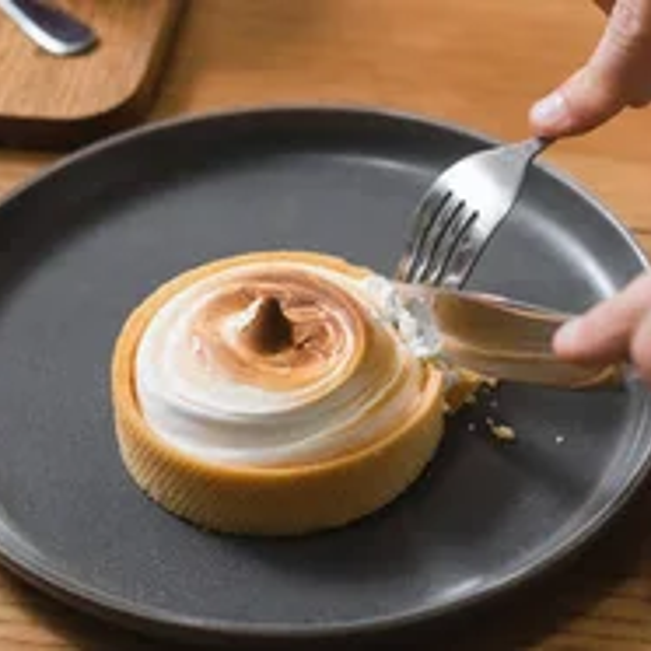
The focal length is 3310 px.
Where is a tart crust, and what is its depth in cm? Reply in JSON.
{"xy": [274, 484], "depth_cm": 93.7}
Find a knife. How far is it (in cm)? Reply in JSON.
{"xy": [498, 337], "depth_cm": 96.3}
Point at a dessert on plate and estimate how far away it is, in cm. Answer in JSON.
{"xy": [278, 393], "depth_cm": 95.2}
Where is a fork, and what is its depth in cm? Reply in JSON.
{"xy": [463, 215], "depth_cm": 101.6}
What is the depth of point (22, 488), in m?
0.97
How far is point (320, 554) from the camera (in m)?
0.95
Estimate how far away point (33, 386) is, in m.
1.00
